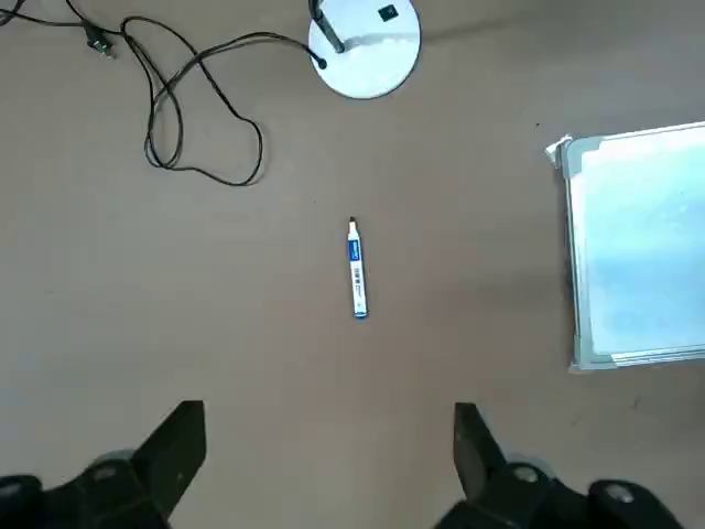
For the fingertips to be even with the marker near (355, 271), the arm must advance 419 millimeters.
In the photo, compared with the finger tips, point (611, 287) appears higher.
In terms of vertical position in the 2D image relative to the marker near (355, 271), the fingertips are further down.
